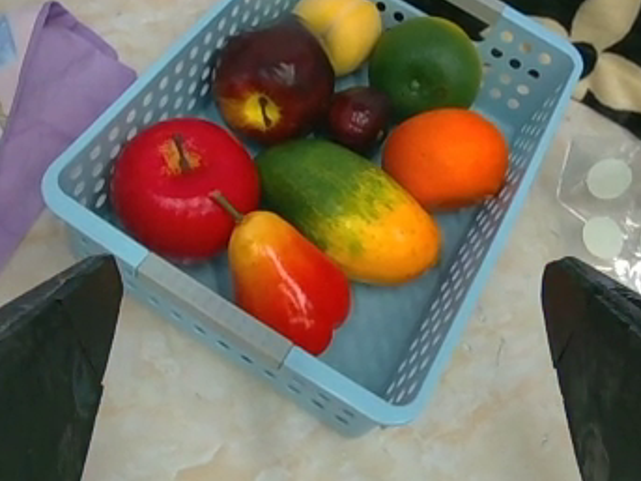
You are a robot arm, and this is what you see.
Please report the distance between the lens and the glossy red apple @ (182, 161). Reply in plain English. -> The picture puts the glossy red apple @ (182, 161) at a depth of 38.3 centimeters.
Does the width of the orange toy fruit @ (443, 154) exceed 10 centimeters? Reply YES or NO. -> NO
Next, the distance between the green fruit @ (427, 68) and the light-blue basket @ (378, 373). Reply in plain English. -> The direct distance between the green fruit @ (427, 68) and the light-blue basket @ (378, 373) works out to 19.7 centimeters.
